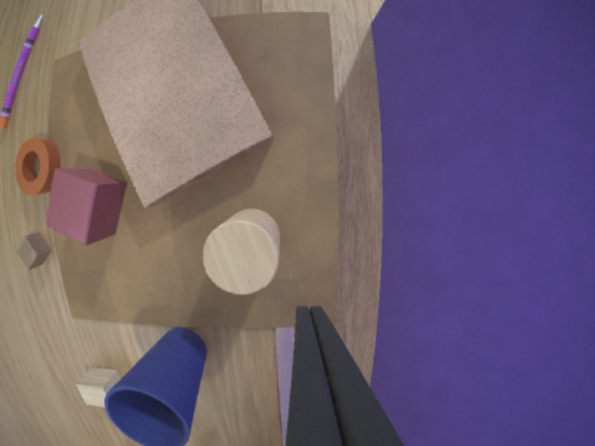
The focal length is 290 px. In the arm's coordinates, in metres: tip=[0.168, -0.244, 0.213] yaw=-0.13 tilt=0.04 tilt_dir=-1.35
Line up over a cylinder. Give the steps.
Cylinder: at (242, 252)
Spot straight below the gripper: (297, 250)
Gap right in the picture ≈ -0.036 m
Gap up in the picture ≈ 0.016 m
Picture right, in the arm's axes = (cos(yaw), sin(yaw)) = (cos(-0.13), sin(-0.13)) = (0.992, -0.130)
Picture up, in the arm's axes = (-sin(yaw), cos(yaw)) = (0.130, 0.992)
Move = gap right × picture right + gap up × picture up = -0.036 × (0.992, -0.130) + 0.016 × (0.130, 0.992) = (-0.034, 0.021) m
Target = tip + move = (0.168, -0.244) + (-0.034, 0.021) = (0.134, -0.223) m
Distance to move = √((-0.034)² + 0.021²) = 0.040 m
Lined up to begin with (within 0.02 m)? 0.040 ≥ 0.02, so no
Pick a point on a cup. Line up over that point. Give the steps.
Cup: at (165, 382)
Spot straight below the gripper: (297, 250)
Gap right in the picture ≈ -0.093 m
Gap up in the picture ≈ -0.075 m
Picture right, in the arm's axes = (cos(yaw), sin(yaw)) = (cos(-0.13), sin(-0.13)) = (0.992, -0.130)
Picture up, in the arm's axes = (-sin(yaw), cos(yaw)) = (0.130, 0.992)
Move = gap right × picture right + gap up × picture up = -0.093 × (0.992, -0.130) + (-0.075) × (0.130, 0.992) = (-0.102, -0.062) m
Target = tip + move = (0.168, -0.244) + (-0.102, -0.062) = (0.066, -0.306) m
Distance to move = √((-0.102)² + (-0.062)²) = 0.119 m
Lined up to begin with (within 0.02 m)? 0.119 ≥ 0.02, so no
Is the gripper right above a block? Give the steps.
Block: at (97, 384)
Spot straight below the gripper: (297, 250)
Gap right in the picture ≈ -0.214 m
Gap up in the picture ≈ -0.148 m
Picture right, in the arm's axes = (cos(yaw), sin(yaw)) = (cos(-0.13), sin(-0.13)) = (0.992, -0.130)
Picture up, in the arm's axes = (-sin(yaw), cos(yaw)) = (0.130, 0.992)
Move = gap right × picture right + gap up × picture up = -0.214 × (0.992, -0.130) + (-0.148) × (0.130, 0.992) = (-0.232, -0.119) m
Target = tip + move = (0.168, -0.244) + (-0.232, -0.119) = (-0.064, -0.363) m
Distance to move = √((-0.232)² + (-0.119)²) = 0.261 m
Lined up (within 0.02 m)? 0.261 ≥ 0.02, so no
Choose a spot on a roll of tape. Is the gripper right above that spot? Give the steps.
Roll of tape: at (28, 161)
Spot straight below the gripper: (297, 250)
Gap right in the picture ≈ -0.282 m
Gap up in the picture ≈ 0.092 m
Picture right, in the arm's axes = (cos(yaw), sin(yaw)) = (cos(-0.13), sin(-0.13)) = (0.992, -0.130)
Picture up, in the arm's axes = (-sin(yaw), cos(yaw)) = (0.130, 0.992)
Move = gap right × picture right + gap up × picture up = -0.282 × (0.992, -0.130) + 0.092 × (0.130, 0.992) = (-0.268, 0.128) m
Target = tip + move = (0.168, -0.244) + (-0.268, 0.128) = (-0.100, -0.116) m
Distance to move = √((-0.268)² + 0.128²) = 0.297 m
Lined up (within 0.02 m)? 0.297 ≥ 0.02, so no
